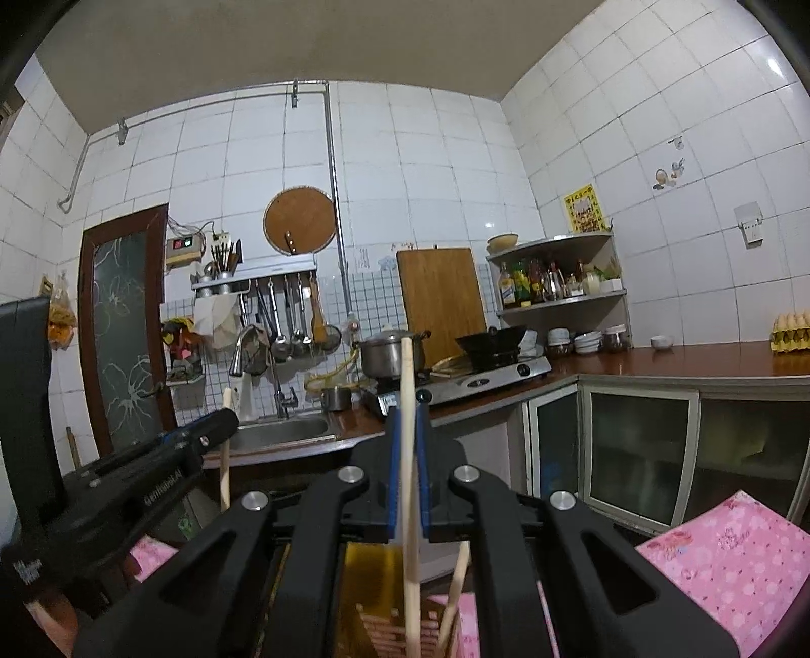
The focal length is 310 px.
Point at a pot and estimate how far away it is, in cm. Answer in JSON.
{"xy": [380, 353], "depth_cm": 111.7}
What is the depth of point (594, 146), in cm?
130.0
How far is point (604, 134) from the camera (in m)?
1.208
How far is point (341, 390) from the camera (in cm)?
127.4
